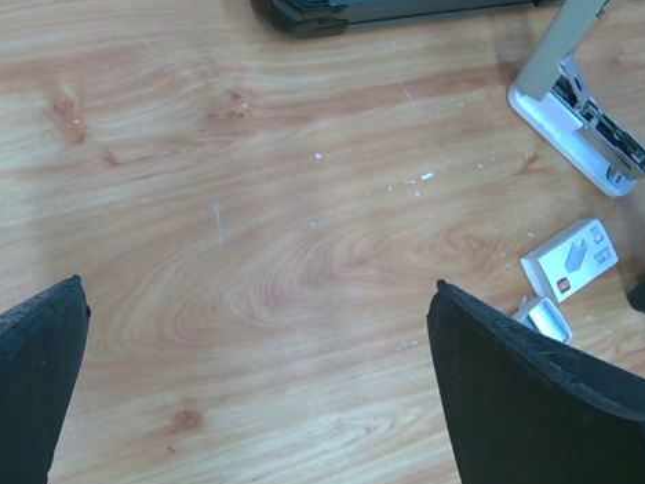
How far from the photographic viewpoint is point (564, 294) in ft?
1.229

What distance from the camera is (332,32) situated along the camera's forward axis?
1.121 ft

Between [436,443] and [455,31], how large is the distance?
0.832 feet

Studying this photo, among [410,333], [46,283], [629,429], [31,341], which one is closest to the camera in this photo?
[629,429]

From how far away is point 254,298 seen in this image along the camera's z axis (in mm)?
322

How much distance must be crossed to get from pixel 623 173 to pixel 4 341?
397 millimetres

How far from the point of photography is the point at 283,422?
0.321 m

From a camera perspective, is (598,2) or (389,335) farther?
(389,335)

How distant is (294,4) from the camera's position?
30.1 cm

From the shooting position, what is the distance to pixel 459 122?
38.1 cm

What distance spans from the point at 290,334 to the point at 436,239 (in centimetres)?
10.7

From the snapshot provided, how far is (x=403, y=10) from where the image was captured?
339 mm

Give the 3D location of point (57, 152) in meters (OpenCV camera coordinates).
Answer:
(-0.137, -0.046, 0.294)

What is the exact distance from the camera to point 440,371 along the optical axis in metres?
0.144

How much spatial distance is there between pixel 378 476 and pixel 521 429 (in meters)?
0.255

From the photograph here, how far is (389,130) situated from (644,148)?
19.4 centimetres

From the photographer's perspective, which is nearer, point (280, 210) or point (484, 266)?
point (280, 210)

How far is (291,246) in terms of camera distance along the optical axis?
33.3 centimetres

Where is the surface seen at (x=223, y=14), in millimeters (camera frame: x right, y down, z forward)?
(-57, -130, 333)

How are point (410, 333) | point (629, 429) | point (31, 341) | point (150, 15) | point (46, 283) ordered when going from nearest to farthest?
point (629, 429)
point (31, 341)
point (46, 283)
point (150, 15)
point (410, 333)

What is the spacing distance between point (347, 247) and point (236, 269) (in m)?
0.067

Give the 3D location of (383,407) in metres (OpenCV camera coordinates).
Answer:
(0.033, 0.093, 0.342)
